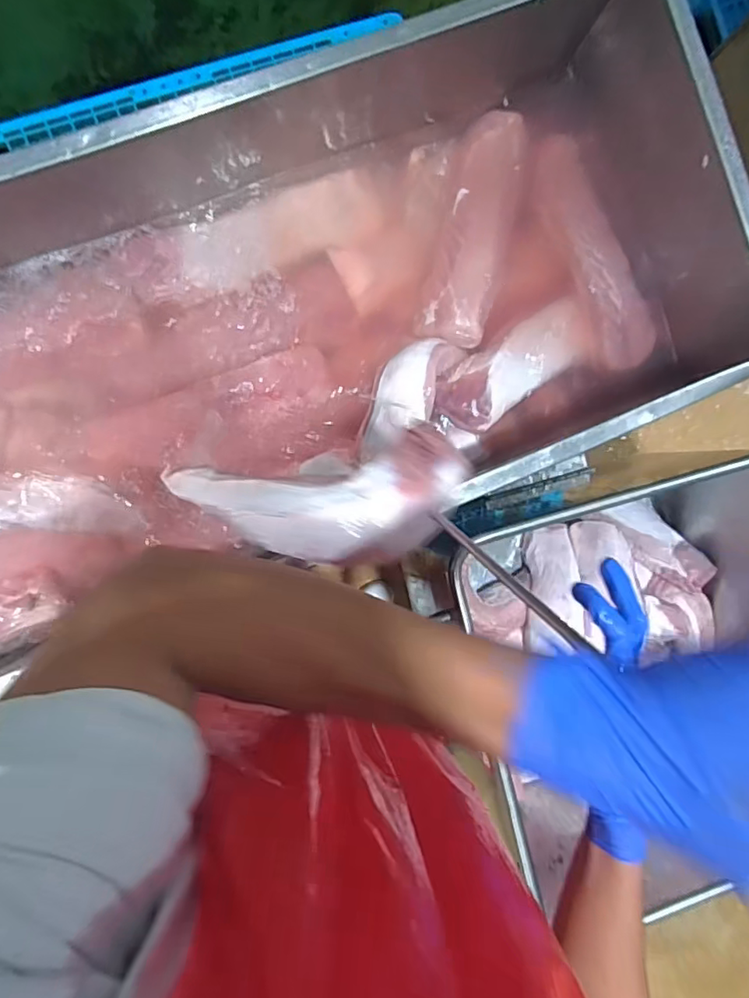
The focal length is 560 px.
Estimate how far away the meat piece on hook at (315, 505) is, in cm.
64.9
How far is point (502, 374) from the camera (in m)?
0.97
